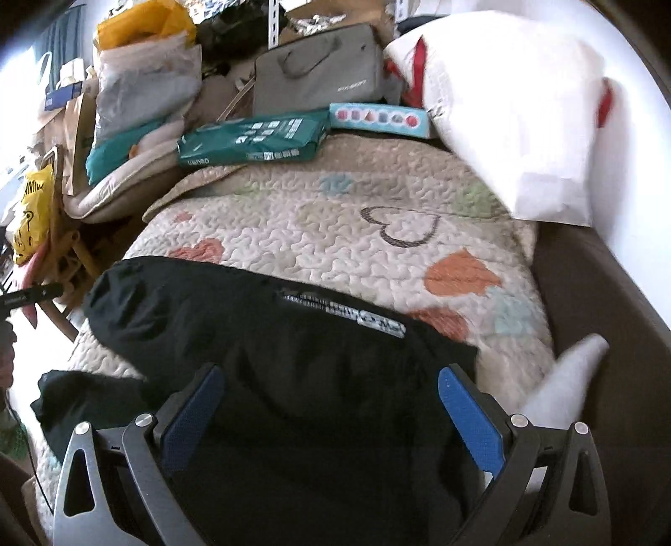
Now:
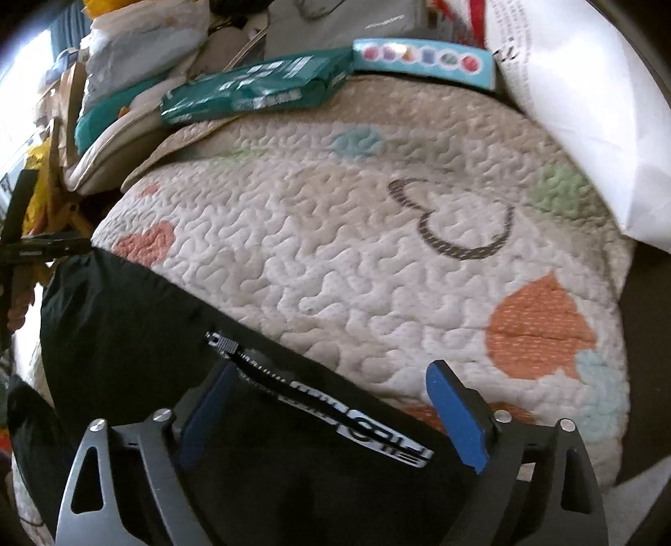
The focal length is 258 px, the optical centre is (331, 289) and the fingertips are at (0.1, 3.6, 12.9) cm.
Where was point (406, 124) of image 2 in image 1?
[369, 170]
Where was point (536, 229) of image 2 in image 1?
[454, 226]
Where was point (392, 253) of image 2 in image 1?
[367, 247]
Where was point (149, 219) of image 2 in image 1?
[194, 237]
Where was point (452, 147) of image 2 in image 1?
[399, 183]
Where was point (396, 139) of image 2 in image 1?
[362, 181]
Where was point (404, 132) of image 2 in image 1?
[367, 175]
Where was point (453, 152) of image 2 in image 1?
[400, 186]
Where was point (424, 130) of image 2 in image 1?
[380, 173]
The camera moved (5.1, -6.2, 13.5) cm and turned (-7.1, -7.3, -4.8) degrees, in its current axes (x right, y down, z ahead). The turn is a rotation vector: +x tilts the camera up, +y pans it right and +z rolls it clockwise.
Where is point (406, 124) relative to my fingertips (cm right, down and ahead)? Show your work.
Match in image 1: (369, 170)
Lens distortion: too large to triangulate
Depth by eye ≈ 24.4 cm
Right of the camera ≈ 8.6 cm
Down from the camera ≈ -19.0 cm
Offset = (right, down, depth) − fingertips = (8.6, -19.0, 24.4) − (0.1, 3.6, 12.9) = (8.5, -22.6, 11.5) cm
Would closing now pinch that exact spot? no
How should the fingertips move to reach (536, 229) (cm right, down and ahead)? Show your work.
Match in image 1: (454, 226)
Lens distortion: too large to triangulate
Depth by eye ≈ 17.8 cm
Right of the camera ≈ 19.0 cm
Down from the camera ≈ -5.5 cm
Offset = (right, down, depth) − fingertips = (19.0, -5.5, 17.8) − (0.1, 3.6, 12.9) = (18.9, -9.1, 4.9) cm
Would closing now pinch that exact spot? no
